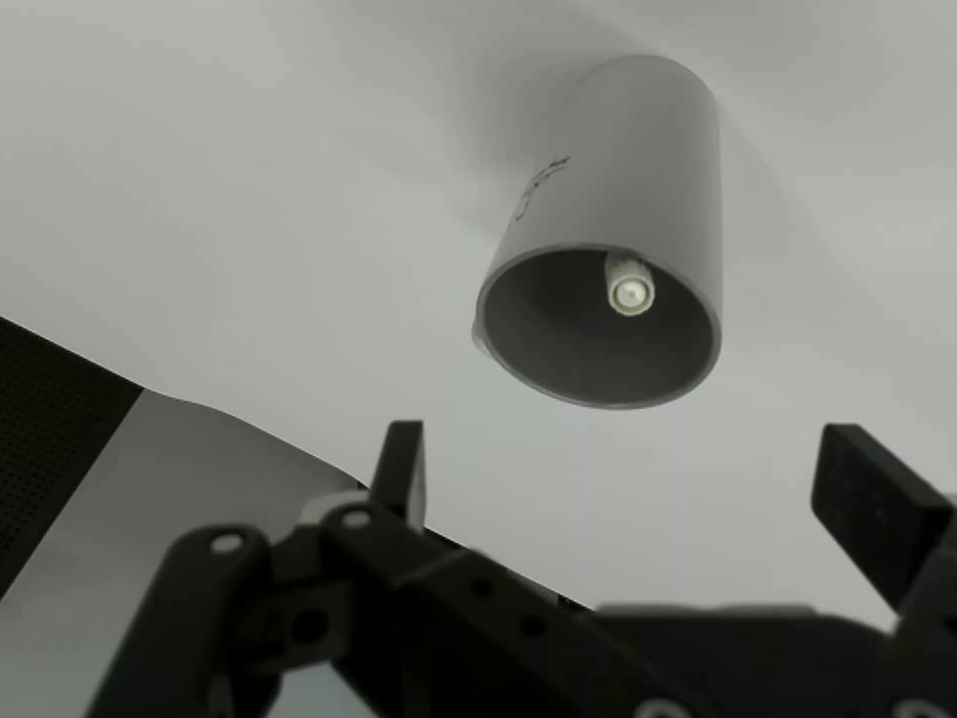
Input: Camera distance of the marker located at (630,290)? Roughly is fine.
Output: Around 214 millimetres.
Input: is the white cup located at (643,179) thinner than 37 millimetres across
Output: No
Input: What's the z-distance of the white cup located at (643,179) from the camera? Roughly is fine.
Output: Estimated at 242 millimetres.
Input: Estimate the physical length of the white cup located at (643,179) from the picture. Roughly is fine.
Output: around 143 millimetres
